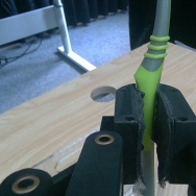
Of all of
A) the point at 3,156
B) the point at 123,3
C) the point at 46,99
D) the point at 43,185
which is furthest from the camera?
the point at 123,3

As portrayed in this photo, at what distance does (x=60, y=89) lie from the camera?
451 millimetres

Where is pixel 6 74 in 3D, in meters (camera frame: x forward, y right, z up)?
(1.724, -0.652, 0.170)

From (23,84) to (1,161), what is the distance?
132.9 centimetres

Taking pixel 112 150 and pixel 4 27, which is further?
pixel 4 27

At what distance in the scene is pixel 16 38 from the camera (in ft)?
5.132

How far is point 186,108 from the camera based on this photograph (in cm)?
8.3

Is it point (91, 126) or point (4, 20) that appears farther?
point (4, 20)

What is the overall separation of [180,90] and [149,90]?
0.328m

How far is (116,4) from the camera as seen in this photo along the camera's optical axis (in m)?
2.475

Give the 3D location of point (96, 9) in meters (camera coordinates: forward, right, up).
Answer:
(2.346, -0.010, 0.908)

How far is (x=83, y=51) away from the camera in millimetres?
1845

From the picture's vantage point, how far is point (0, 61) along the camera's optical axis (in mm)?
1891

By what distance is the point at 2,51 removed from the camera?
2044 millimetres

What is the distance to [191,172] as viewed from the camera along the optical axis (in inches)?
2.99

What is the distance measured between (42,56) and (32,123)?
1.598m

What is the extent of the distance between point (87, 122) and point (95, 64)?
1329 mm
